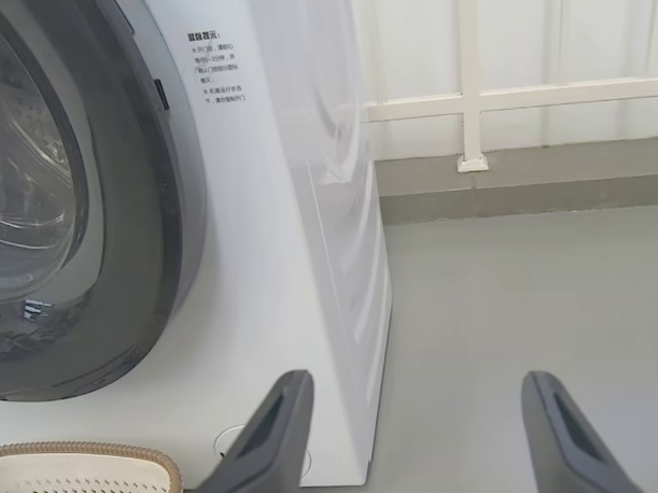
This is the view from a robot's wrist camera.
Along the optical axis, what's the offset from pixel (388, 344) to pixel (652, 54)?
[A] 0.388 metres
[B] 0.183 metres
[C] 1.742 metres
[D] 0.822 metres
=> B
Would you say pixel (96, 108) lies more than 0.25 metres from where the camera is?
[A] No
[B] Yes
=> B
How far is pixel (239, 194) from me, looking through this camera?
[A] 0.774 metres
[B] 0.408 metres
[C] 0.215 metres
[D] 0.113 metres
=> B
Compute the depth of pixel (282, 343) in camera coordinates.
[A] 0.471 metres
[B] 1.630 metres
[C] 0.876 metres
=> A
What is the distance between the camera and pixel (491, 321)?
[A] 0.792 metres
[B] 2.552 metres
[C] 1.422 metres
[D] 4.581 metres
=> A
what is distance of pixel (540, 115) to the camera
[A] 1.160 metres
[B] 0.627 metres
=> A
Tell me the distance between pixel (96, 108) and pixel (239, 194).
[A] 0.180 metres
[B] 0.533 metres
[C] 0.105 metres
[D] 0.310 metres
=> C
How far apart, point to point, are pixel (652, 54) and pixel (491, 321)?
[A] 0.299 metres
[B] 0.139 metres
[C] 1.381 metres
[D] 0.643 metres
=> D
